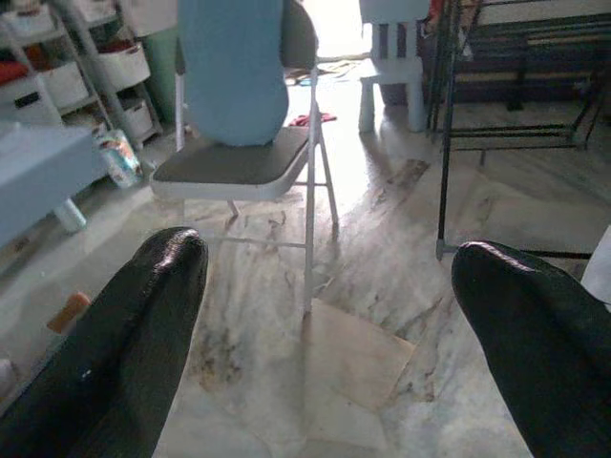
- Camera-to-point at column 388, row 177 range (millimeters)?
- 1511 mm, roughly.
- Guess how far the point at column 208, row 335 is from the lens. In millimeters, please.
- That's 1026 mm.
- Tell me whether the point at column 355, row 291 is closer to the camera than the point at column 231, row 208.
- yes
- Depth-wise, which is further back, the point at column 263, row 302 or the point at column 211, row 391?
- I'd go with the point at column 263, row 302.
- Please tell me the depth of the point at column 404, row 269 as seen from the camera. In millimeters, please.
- Somewhere near 1122 mm.
